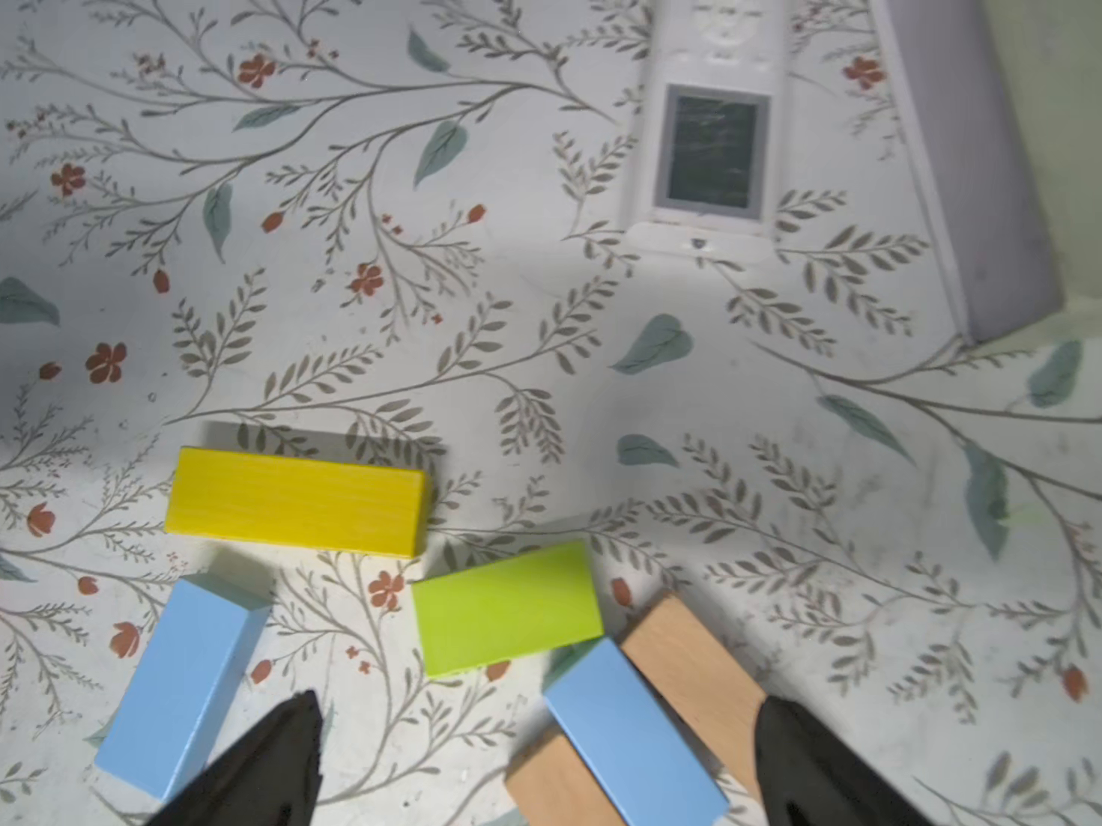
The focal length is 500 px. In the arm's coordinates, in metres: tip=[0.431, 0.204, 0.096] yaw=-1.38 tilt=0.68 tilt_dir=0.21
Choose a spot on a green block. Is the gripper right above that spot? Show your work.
Green block: at (506, 606)
Going straight down, the gripper lands at: (553, 655)
Error right in the image ≈ -0.017 m
Error up in the image ≈ 0.014 m
Image right, in the arm's axes = (cos(yaw), sin(yaw)) = (cos(-1.38), sin(-1.38)) = (0.190, -0.982)
Image up, in the arm's axes = (-sin(yaw), cos(yaw)) = (0.982, 0.190)
Move = error right × image right + error up × image up = -0.017 × (0.190, -0.982) + 0.014 × (0.982, 0.190) = (0.011, 0.019) m
Goal = tip + move = (0.431, 0.204) + (0.011, 0.019) = (0.442, 0.223) m
Length of the move = √(0.011² + 0.019²) = 0.022 m
Lined up (within 0.02 m)? 0.022 ≥ 0.02, so no
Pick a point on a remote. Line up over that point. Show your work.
Remote: at (707, 140)
Going straight down, the gripper lands at: (553, 655)
Error right in the image ≈ 0.058 m
Error up in the image ≈ 0.173 m
Image right, in the arm's axes = (cos(yaw), sin(yaw)) = (cos(-1.38), sin(-1.38)) = (0.190, -0.982)
Image up, in the arm's axes = (-sin(yaw), cos(yaw)) = (0.982, 0.190)
Move = error right × image right + error up × image up = 0.058 × (0.190, -0.982) + 0.173 × (0.982, 0.190) = (0.181, -0.024) m
Goal = tip + move = (0.431, 0.204) + (0.181, -0.024) = (0.612, 0.180) m
Length of the move = √(0.181² + (-0.024)²) = 0.183 m
Lined up to begin with (within 0.02 m)? 0.183 ≥ 0.02, so no
